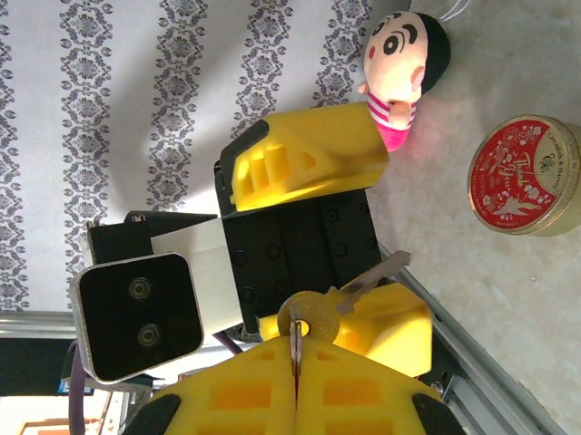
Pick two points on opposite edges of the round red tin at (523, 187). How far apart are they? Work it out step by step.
Actual size ≈ 9.7 cm
Opposite edges: (523, 115), (523, 234)
Apparent size = 234 - 115 = 119 px
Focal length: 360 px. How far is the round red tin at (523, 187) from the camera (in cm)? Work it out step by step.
Distance from the camera = focal length * actual size / apparent size = 360 * 9.7 / 119 = 29.3 cm
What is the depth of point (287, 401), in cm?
6.2
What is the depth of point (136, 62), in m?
0.565
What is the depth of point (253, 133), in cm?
12.1
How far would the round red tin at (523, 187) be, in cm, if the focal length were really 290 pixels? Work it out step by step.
Distance from the camera = focal length * actual size / apparent size = 290 * 9.7 / 119 = 23.6 cm
